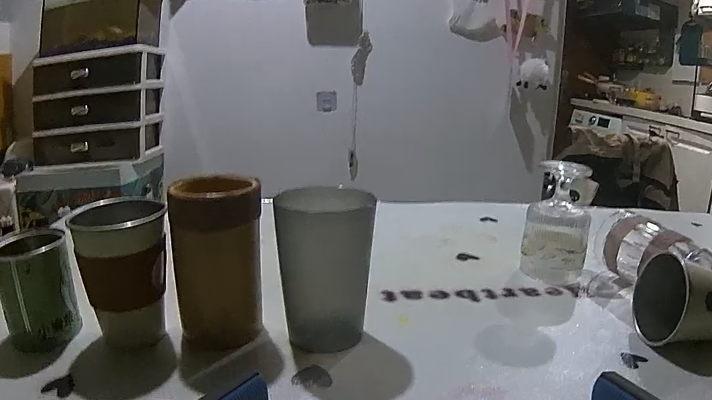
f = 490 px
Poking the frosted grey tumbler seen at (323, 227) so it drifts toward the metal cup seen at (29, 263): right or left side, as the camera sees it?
right
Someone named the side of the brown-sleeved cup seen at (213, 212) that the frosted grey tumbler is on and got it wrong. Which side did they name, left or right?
left
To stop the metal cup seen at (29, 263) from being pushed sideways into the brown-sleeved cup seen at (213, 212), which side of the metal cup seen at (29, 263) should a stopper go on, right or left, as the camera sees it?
right
